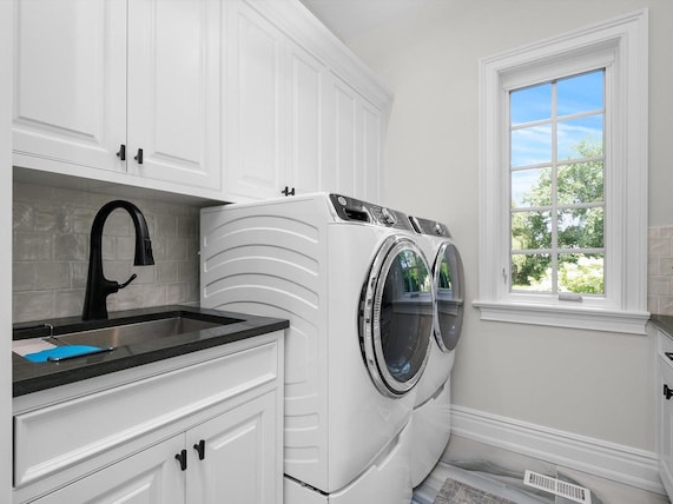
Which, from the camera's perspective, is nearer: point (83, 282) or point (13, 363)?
point (13, 363)

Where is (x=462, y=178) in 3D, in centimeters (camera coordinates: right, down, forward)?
(87, -51, 241)

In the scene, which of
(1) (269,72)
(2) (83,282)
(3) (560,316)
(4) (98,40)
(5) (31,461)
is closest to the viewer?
(5) (31,461)

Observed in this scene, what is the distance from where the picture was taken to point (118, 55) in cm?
117

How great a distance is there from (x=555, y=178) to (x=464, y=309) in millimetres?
1020

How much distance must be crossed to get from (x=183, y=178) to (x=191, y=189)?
52 mm

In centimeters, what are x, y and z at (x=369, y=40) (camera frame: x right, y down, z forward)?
(27, -170, 284)

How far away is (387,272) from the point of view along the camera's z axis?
1.32m

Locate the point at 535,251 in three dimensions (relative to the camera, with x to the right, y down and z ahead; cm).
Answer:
(129, 0, 227)

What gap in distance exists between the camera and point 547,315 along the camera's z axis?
2.11 metres

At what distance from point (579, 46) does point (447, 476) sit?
101 inches

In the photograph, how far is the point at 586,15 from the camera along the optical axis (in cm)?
203

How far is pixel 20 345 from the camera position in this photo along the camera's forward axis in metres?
1.11

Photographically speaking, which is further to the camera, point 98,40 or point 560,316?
point 560,316

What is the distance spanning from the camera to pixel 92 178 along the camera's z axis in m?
1.13

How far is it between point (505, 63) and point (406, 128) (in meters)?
0.74

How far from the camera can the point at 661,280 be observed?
6.01 feet

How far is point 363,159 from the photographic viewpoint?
97.8 inches

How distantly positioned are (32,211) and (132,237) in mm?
371

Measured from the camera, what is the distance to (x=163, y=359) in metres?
0.95

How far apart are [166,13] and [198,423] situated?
4.64ft

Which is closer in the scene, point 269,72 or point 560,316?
point 269,72

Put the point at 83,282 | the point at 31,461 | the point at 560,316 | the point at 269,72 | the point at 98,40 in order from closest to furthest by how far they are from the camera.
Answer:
the point at 31,461, the point at 98,40, the point at 83,282, the point at 269,72, the point at 560,316
